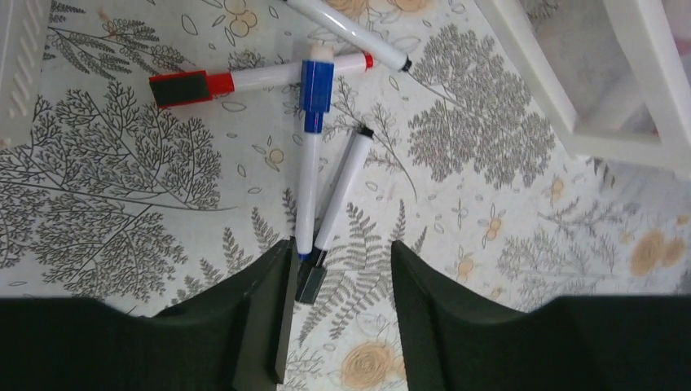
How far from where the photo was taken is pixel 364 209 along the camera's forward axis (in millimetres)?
210

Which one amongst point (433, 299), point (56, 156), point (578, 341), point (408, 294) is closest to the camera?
point (578, 341)

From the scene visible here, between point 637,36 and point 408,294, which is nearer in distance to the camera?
point 408,294

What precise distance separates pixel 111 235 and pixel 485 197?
0.222 meters

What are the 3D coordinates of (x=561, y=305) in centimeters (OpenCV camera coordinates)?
(2.3, 1.1, 3.7)

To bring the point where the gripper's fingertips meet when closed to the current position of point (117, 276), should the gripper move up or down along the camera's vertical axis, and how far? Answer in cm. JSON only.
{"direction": "down", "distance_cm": 2.0}

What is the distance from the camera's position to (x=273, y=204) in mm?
190

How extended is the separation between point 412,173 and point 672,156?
0.465 feet

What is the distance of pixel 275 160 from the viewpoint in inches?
7.24

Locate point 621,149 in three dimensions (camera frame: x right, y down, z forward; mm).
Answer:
(170, -31, 215)

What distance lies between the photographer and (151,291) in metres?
0.179

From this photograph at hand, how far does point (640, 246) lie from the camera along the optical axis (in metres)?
0.322

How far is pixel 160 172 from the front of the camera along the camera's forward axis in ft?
0.545

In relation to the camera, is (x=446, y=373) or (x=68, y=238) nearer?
(x=446, y=373)

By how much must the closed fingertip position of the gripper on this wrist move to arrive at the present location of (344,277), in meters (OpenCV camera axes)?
(0.000, 0.030, 0.068)

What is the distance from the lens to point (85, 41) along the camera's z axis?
0.471 feet

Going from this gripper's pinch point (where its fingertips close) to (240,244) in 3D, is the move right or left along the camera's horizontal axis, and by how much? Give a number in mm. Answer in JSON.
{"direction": "left", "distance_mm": 55}

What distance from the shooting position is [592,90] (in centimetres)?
24.9

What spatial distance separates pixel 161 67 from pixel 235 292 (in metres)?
0.120

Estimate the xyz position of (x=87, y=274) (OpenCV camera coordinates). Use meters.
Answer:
(-0.125, 0.036, 0.167)

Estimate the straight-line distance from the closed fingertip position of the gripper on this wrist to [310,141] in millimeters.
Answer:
56

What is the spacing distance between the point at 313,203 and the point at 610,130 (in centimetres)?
19.0

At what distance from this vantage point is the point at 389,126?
0.202 m

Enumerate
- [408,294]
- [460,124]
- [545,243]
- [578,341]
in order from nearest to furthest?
[578,341] < [408,294] < [460,124] < [545,243]

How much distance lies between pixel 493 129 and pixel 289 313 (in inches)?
6.97

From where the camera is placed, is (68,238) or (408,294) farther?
(68,238)

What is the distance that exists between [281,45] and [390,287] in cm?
15.9
